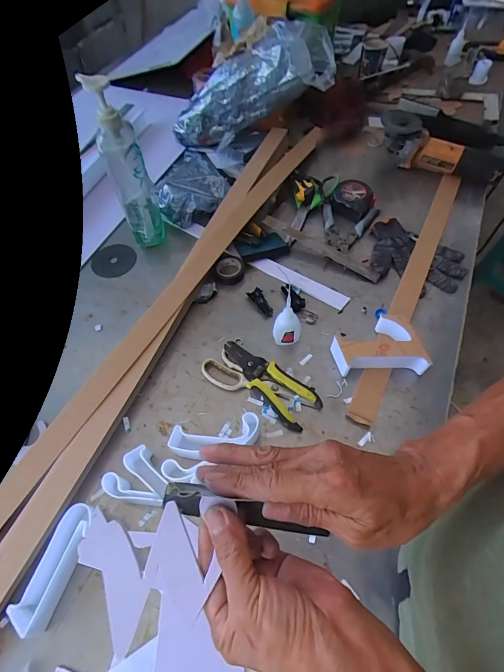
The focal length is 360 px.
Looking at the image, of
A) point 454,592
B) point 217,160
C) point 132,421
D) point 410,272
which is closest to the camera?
point 454,592

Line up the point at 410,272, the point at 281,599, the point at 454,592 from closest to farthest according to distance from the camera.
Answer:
1. the point at 281,599
2. the point at 454,592
3. the point at 410,272

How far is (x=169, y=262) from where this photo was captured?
29.18 inches

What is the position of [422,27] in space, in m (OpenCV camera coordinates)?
(0.560, -1.014, 1.168)

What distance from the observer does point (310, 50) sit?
2.466 ft

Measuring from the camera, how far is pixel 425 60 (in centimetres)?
105.7

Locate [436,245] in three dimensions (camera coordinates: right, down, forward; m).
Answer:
(0.364, -0.177, 0.699)

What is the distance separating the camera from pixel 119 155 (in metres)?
0.573

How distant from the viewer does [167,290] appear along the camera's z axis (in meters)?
0.653

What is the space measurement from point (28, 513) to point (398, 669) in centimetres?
47.3

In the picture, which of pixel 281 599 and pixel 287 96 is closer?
pixel 281 599

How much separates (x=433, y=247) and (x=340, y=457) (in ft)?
1.949

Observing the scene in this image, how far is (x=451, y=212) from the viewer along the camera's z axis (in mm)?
752

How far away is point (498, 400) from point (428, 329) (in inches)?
12.77

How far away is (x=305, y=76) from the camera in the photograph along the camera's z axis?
0.743 metres

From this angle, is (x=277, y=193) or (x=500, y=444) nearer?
(x=500, y=444)

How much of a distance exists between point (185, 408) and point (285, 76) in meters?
0.686

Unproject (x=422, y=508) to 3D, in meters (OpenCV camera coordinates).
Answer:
(0.118, 0.119, 0.245)

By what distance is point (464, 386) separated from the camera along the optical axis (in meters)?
1.321

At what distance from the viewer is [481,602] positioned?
0.778 ft

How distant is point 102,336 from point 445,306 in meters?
0.605

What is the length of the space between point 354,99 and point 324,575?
107.5 centimetres

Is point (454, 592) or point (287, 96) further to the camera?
point (287, 96)
